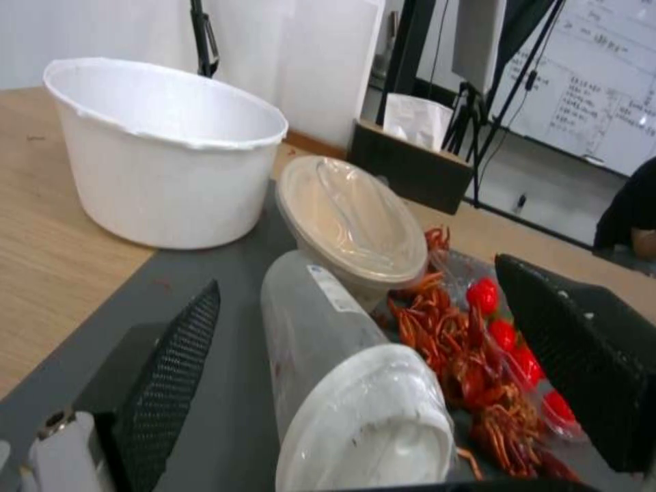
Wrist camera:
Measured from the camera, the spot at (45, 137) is 42.8 centimeters away.
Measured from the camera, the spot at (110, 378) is 7.6 centimeters away.
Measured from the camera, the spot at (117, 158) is 27.8 centimeters away.
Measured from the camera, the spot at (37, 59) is 79.6 centimeters away.
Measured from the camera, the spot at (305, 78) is 70.6 centimeters away.
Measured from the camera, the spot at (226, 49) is 74.2 centimeters away.
